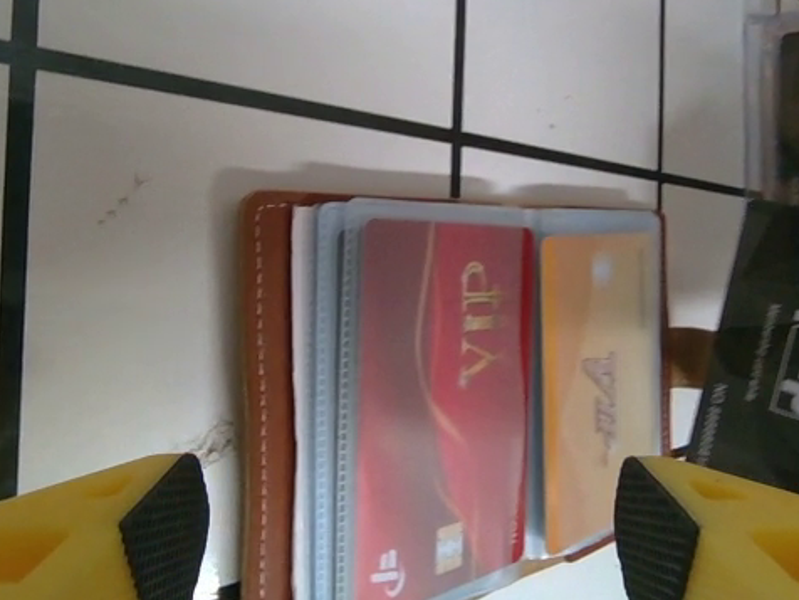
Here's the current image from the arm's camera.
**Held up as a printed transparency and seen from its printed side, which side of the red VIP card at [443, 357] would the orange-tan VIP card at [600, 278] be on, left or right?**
right

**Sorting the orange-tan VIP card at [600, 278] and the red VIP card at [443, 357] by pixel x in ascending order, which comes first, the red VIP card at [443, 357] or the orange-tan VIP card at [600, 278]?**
the red VIP card

